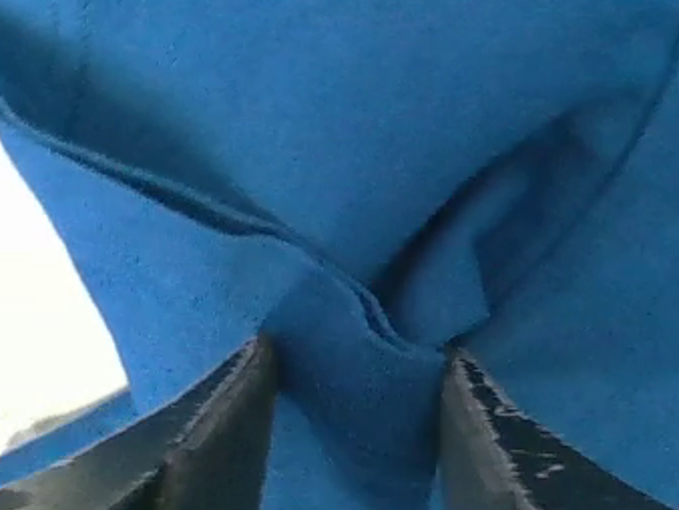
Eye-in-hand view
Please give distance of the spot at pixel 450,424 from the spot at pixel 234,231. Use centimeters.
approximately 5.1 cm
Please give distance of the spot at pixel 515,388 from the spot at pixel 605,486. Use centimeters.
approximately 6.7 cm
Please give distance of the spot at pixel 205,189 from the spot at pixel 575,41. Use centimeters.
approximately 6.8 cm
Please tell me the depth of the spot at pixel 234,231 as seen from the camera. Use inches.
approximately 5.5 in
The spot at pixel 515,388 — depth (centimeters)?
approximately 14.7 cm
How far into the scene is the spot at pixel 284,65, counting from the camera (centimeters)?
approximately 13.6 cm
